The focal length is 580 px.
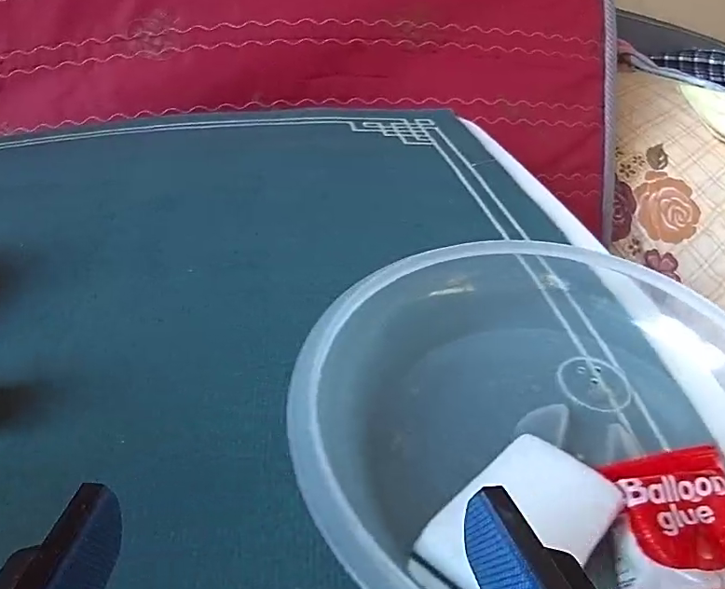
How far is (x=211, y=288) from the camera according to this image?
296 mm

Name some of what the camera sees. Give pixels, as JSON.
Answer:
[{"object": "clear bowl", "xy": [343, 360]}]

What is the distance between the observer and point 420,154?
477mm

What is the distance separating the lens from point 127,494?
0.185 metres

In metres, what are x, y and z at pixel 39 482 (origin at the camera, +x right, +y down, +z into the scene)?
(-0.120, 0.070, 0.183)

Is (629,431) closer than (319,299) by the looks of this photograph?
Yes

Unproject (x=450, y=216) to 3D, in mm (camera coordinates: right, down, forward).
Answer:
(59, -52, 381)

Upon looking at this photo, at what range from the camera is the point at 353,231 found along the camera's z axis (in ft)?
1.170

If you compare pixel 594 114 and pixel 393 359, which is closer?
pixel 393 359

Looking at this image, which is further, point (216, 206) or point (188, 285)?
point (216, 206)

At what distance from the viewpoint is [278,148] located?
0.470 meters

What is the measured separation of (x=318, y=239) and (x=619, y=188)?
0.728 m

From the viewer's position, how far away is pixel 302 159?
1.482 feet

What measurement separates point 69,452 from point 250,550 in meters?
0.085

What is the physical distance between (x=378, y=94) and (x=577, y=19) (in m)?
0.327

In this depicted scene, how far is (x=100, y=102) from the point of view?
0.603 metres

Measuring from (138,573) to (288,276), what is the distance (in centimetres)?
18.3

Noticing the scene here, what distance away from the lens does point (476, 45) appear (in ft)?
2.263
